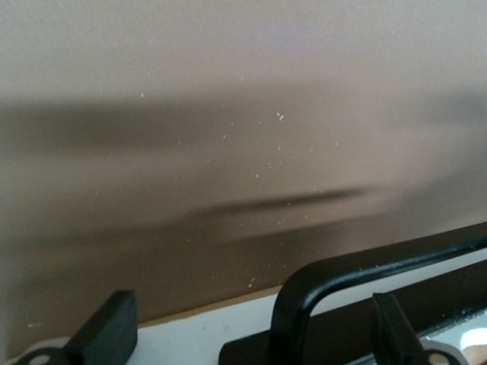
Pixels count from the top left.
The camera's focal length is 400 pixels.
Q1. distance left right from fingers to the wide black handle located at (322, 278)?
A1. Measured sideways from the fingers, the position of the wide black handle located at (322, 278) is 26 millimetres right.

